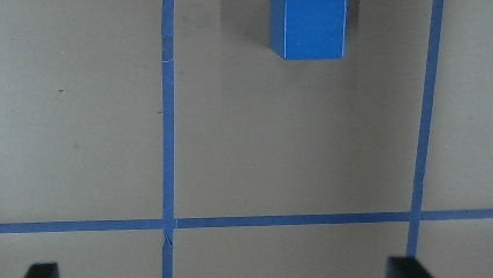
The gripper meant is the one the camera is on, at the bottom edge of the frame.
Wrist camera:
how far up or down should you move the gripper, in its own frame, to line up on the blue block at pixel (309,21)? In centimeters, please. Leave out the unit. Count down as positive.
-7.6
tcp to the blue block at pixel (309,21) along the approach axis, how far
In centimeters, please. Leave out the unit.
26.5
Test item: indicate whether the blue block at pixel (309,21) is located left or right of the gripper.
right
